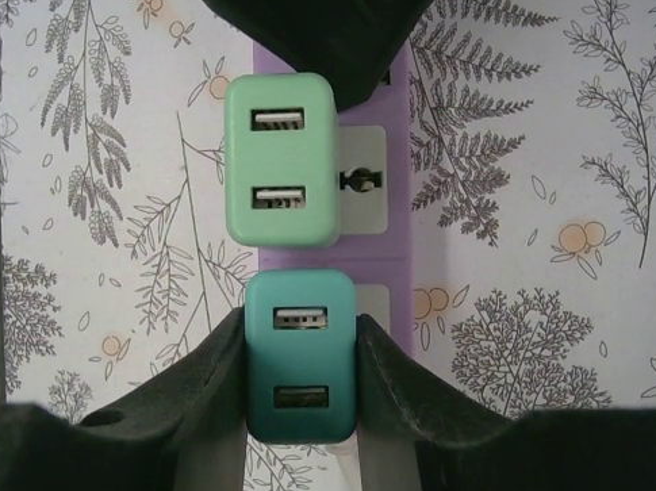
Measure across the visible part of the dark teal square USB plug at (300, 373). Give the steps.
Physical span ≈ 3.9 cm
Edge pixels: (300, 269), (300, 442)
Apparent span = 442 - 269 = 173 px
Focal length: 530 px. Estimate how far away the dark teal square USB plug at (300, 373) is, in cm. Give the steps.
Distance from the camera = focal length · physical span / apparent span = 530 · 3.9 / 173 = 11.9 cm
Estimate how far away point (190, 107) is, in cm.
20.1
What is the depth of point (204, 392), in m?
0.09
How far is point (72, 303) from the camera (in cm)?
20.6
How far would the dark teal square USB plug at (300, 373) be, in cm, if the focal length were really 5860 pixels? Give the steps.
Distance from the camera = focal length · physical span / apparent span = 5860 · 3.9 / 173 = 132.1 cm
